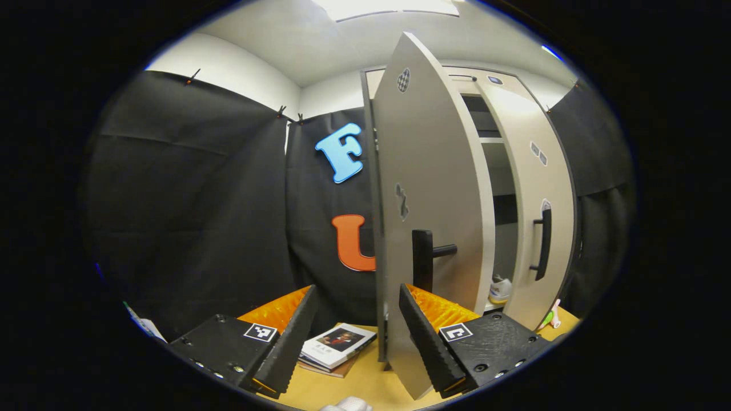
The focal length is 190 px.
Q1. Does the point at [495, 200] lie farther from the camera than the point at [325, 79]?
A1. No.

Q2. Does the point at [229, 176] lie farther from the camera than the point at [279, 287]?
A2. No.

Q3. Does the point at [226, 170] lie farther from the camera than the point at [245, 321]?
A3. Yes.

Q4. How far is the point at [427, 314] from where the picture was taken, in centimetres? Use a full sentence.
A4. The range from the camera to the point at [427, 314] is 8.6 centimetres.

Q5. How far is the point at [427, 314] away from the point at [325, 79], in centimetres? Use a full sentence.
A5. The 3D distance between the point at [427, 314] and the point at [325, 79] comes to 223.5 centimetres.

